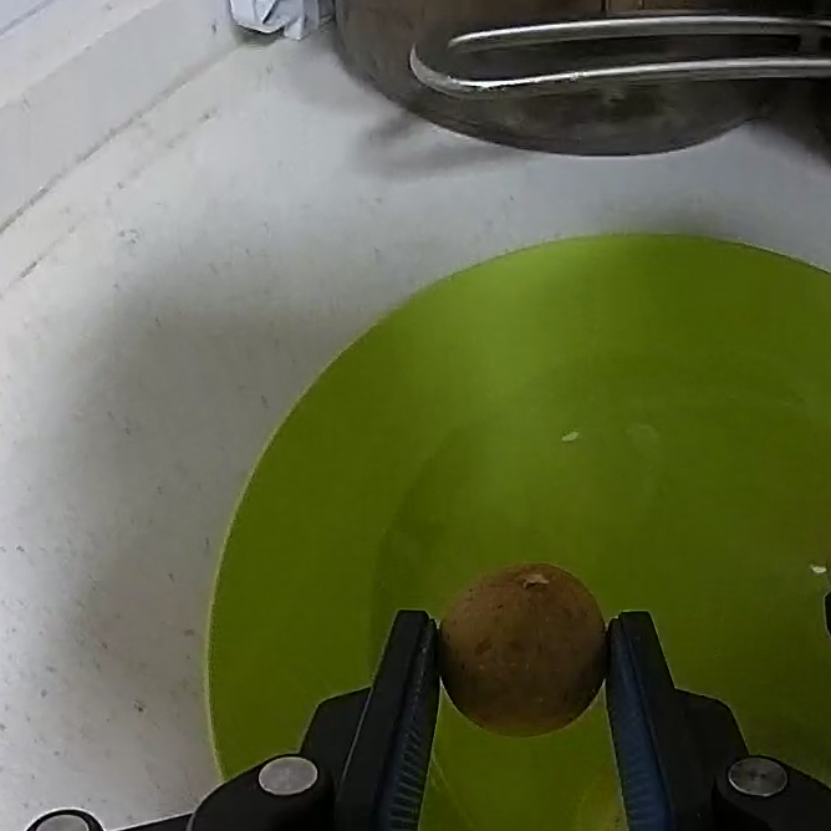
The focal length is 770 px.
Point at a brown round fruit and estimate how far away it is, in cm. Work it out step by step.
Position in the image: (526, 630)
Edge pixels: (523, 565), (523, 735)
Apparent size = 735 − 565 = 170 px
True size ≈ 2.7 cm
Depth = focal length × true size ÷ apparent size = 770 × 2.7 ÷ 170 = 12.2 cm
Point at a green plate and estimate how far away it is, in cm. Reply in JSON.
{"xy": [657, 417], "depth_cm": 19.8}
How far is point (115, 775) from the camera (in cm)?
14.4
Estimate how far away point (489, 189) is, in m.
0.25
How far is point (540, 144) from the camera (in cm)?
25.7
